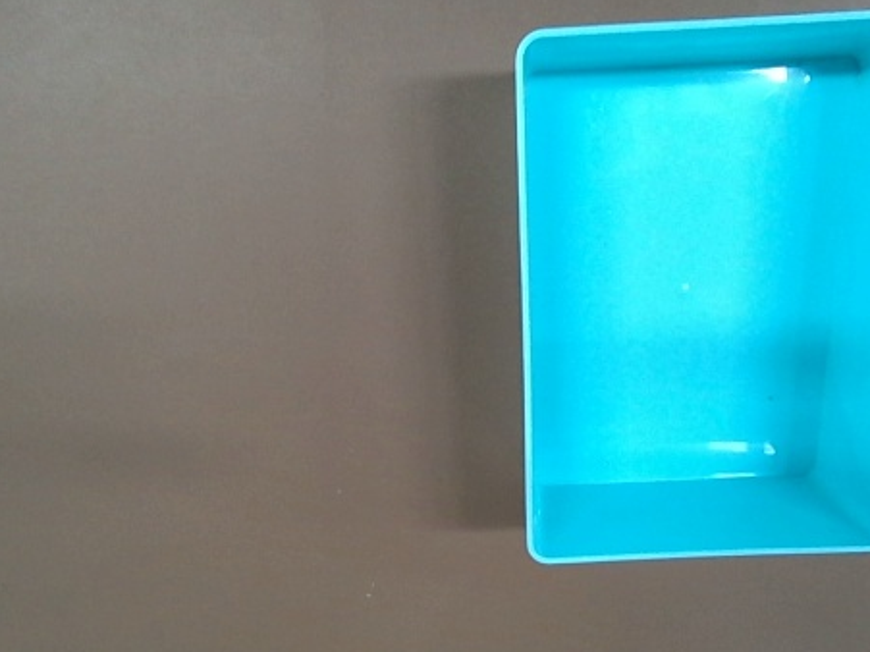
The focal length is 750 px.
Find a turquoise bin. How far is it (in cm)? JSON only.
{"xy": [735, 182], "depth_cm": 51.5}
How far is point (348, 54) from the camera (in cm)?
49.2
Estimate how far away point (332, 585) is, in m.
0.621
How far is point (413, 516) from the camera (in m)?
0.600
